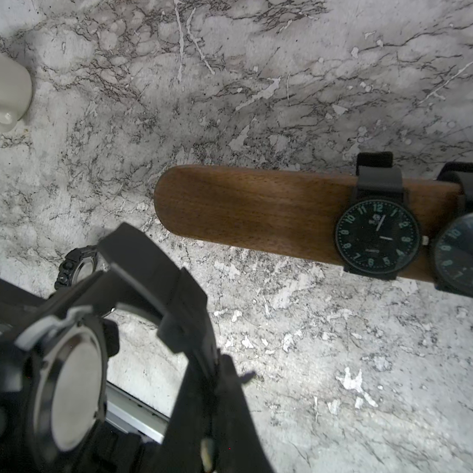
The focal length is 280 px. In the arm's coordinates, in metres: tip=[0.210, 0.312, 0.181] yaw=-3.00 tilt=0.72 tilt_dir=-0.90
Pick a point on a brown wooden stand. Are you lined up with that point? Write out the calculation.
Brown wooden stand: pixel (254, 212)
Spot straight below the gripper: (290, 302)
Error right in the image ≈ -0.008 m
Error up in the image ≈ 0.063 m
Image right, in the arm's axes = (cos(yaw), sin(yaw)) = (cos(-3.00), sin(-3.00)) = (-0.990, -0.141)
Image up, in the arm's axes = (-sin(yaw), cos(yaw)) = (0.141, -0.990)
Move = error right × image right + error up × image up = -0.008 × (-0.990, -0.141) + 0.063 × (0.141, -0.990) = (0.017, -0.061) m
Target = tip + move = (0.210, 0.312) + (0.017, -0.061) = (0.227, 0.251) m
Distance to move = √(0.017² + (-0.061)²) = 0.063 m
Lined up (within 0.02 m)? 0.063 ≥ 0.02, so no
